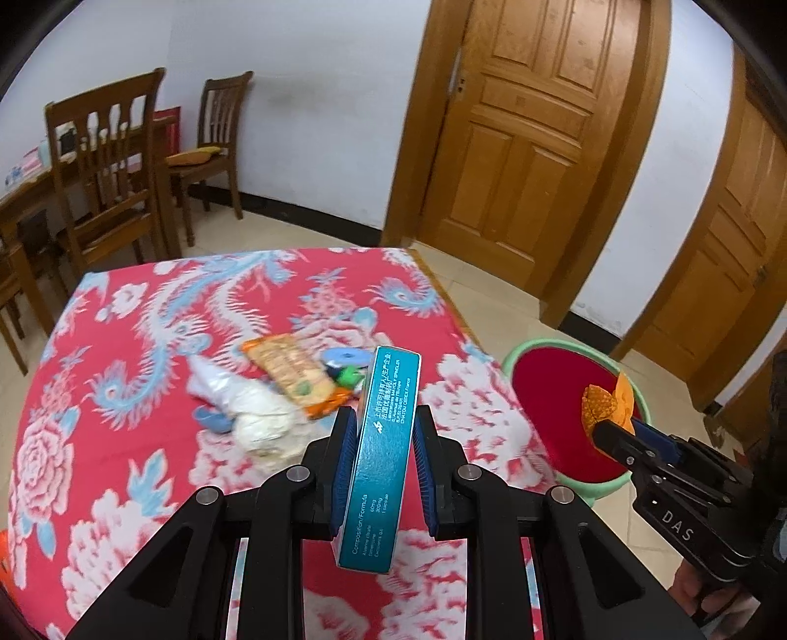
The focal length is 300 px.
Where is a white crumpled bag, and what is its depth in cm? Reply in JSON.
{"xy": [256, 419], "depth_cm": 16.7}
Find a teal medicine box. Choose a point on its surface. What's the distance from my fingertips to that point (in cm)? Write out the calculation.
Where the fingertips would meet: pixel (386, 416), depth ≈ 13.1 cm
Teal medicine box: pixel (381, 458), depth ≈ 9.9 cm
Forward = object depth - fingertip depth = 9.9 - 13.1 = -3.2 cm
Right of the fingertips ≈ -0.2 cm
Down from the fingertips ≈ 0.7 cm
Distance = √(forward² + right² + down²) = √((-3.2)² + (-0.2)² + 0.7²) = 3.3 cm
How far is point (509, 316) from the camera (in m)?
1.33
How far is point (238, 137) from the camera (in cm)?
135.2
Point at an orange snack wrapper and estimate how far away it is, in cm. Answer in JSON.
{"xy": [294, 373], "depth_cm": 24.3}
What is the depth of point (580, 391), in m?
0.43
